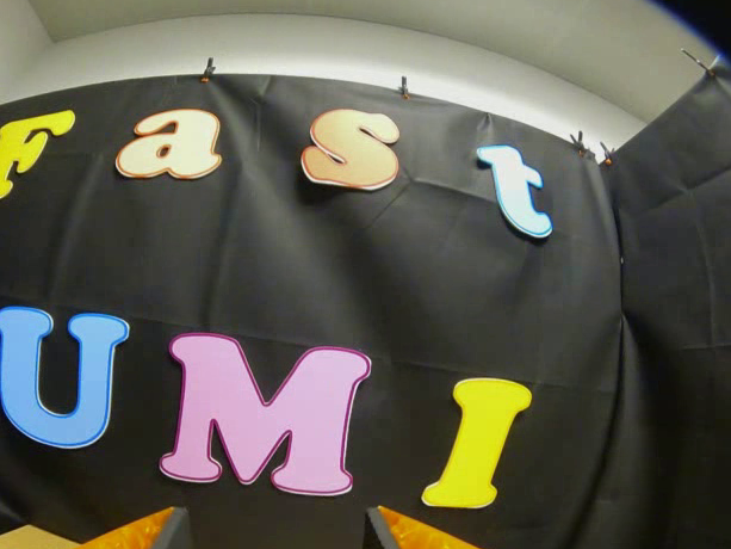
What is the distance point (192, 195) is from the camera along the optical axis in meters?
0.694

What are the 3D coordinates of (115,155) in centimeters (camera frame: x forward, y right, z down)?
(67.3, -51.3, -32.5)

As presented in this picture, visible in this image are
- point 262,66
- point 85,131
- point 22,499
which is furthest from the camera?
point 262,66

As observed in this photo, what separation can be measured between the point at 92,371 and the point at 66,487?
0.311 meters

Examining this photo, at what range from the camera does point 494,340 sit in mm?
729

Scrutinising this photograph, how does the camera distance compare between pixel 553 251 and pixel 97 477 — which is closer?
pixel 97 477

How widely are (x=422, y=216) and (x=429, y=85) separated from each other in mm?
732

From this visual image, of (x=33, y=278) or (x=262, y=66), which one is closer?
(x=33, y=278)

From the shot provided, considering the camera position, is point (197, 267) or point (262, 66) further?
point (262, 66)

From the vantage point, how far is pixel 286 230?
717 mm

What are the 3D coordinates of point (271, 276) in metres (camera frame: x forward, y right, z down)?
(0.676, -0.168, 0.002)

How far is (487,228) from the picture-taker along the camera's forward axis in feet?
2.693

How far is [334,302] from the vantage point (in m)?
0.690

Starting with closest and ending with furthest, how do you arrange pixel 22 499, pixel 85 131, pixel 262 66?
pixel 22 499 < pixel 85 131 < pixel 262 66

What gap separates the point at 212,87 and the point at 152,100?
0.154 meters

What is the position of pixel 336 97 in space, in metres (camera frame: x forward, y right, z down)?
(0.883, -0.044, -0.515)

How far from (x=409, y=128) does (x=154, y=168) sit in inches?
23.57

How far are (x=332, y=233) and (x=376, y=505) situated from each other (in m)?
0.592

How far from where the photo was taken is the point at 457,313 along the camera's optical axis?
2.389 feet

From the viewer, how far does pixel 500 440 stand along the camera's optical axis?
665 mm

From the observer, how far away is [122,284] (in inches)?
23.81

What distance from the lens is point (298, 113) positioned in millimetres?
838

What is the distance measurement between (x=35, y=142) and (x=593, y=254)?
142.6 cm
